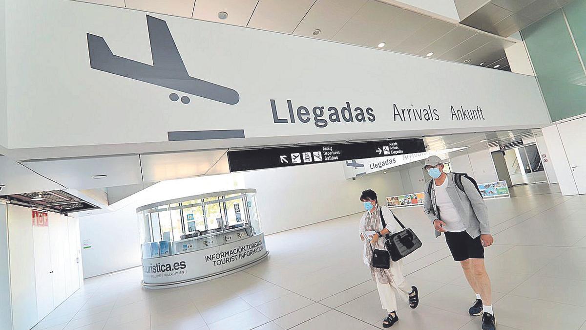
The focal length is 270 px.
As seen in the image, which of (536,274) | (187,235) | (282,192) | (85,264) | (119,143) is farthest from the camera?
(282,192)

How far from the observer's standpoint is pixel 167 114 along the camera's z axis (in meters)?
2.91

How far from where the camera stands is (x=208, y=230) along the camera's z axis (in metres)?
8.38

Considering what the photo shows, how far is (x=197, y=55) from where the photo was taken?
3.26 m

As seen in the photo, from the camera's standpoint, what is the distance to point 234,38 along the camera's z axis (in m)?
3.56

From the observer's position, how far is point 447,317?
3047 millimetres

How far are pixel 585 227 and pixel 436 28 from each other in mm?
5418

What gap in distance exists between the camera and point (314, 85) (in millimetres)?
3965

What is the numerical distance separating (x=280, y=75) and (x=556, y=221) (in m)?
7.15

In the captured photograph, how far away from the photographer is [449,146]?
30.3 feet

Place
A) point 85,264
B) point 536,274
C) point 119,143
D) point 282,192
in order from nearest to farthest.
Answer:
point 119,143 < point 536,274 < point 85,264 < point 282,192

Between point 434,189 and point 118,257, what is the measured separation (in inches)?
588

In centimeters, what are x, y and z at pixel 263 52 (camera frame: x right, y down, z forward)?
(-40, -155, 370)

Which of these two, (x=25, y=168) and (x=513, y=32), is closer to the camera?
(x=25, y=168)

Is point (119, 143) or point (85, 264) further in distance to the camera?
point (85, 264)

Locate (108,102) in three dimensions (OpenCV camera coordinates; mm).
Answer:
(-1815, -609, 2641)

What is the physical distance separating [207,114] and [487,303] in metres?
3.57

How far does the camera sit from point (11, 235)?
17.9 feet

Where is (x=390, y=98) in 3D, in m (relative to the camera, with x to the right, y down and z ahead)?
(1.69, -1.15, 4.64)

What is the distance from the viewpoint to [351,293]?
439cm

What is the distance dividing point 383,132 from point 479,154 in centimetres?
1401

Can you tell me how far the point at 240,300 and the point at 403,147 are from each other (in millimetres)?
4332

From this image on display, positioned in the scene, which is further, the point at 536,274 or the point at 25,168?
the point at 536,274
